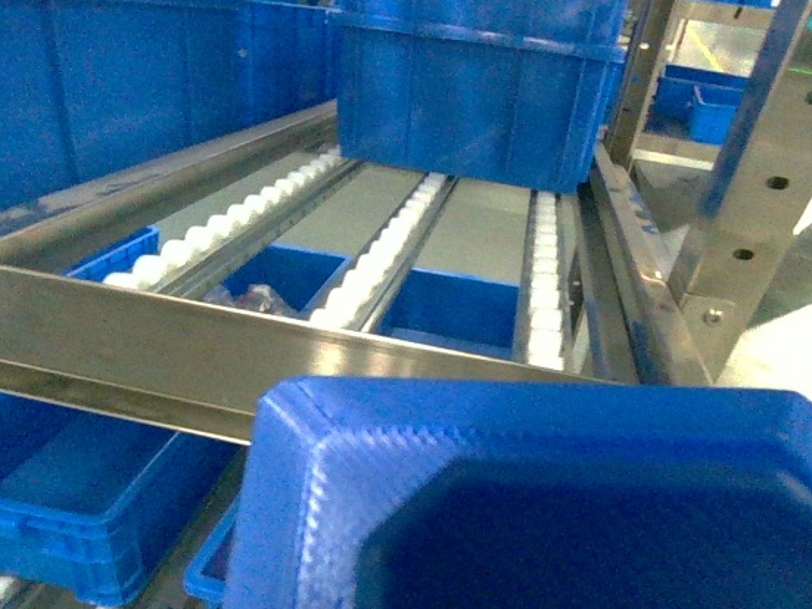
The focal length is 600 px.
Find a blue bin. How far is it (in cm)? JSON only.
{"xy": [447, 540], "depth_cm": 5.4}
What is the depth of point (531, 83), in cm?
69.0
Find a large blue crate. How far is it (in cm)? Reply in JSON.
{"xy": [467, 84], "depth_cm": 70.8}
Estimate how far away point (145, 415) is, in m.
0.39
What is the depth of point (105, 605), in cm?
75.8
